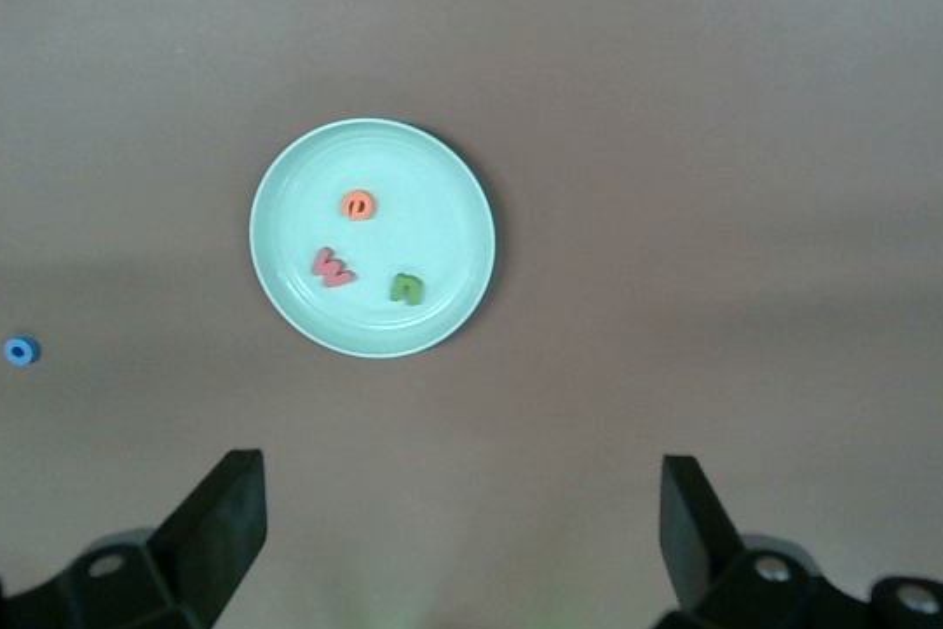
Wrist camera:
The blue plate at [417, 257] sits 40.5 centimetres from the gripper's fingertips.
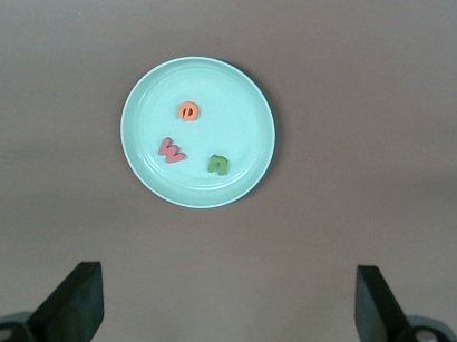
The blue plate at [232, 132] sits 40.1 centimetres from the gripper's fingertips.
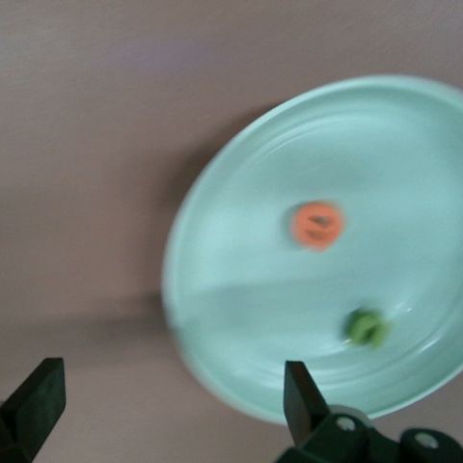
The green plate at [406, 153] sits 16.0 centimetres from the gripper's fingertips.
